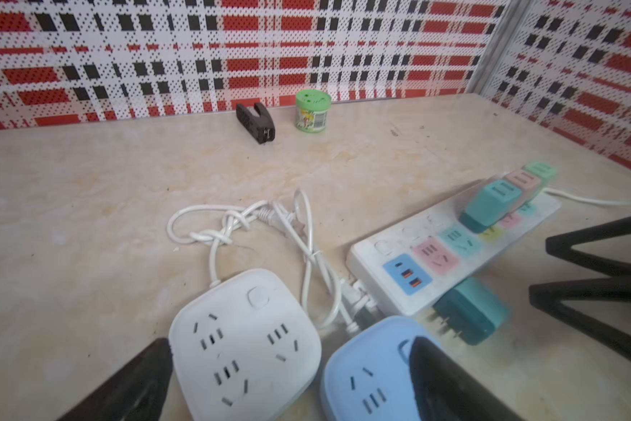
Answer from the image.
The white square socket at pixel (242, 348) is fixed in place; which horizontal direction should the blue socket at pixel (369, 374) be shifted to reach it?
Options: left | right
left
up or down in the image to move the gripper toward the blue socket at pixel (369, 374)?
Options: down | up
down
